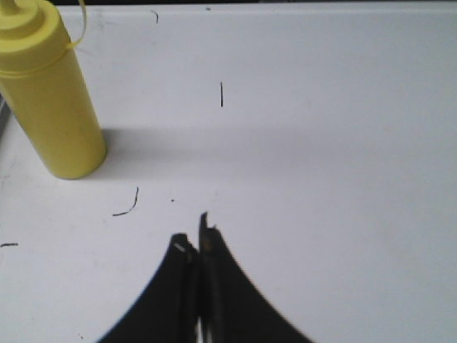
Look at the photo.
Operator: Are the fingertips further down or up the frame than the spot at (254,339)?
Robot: up
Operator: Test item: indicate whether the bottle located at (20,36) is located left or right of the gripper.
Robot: left
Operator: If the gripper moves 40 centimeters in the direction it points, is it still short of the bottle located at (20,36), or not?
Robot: no
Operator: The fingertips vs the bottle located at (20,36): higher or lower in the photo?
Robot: lower
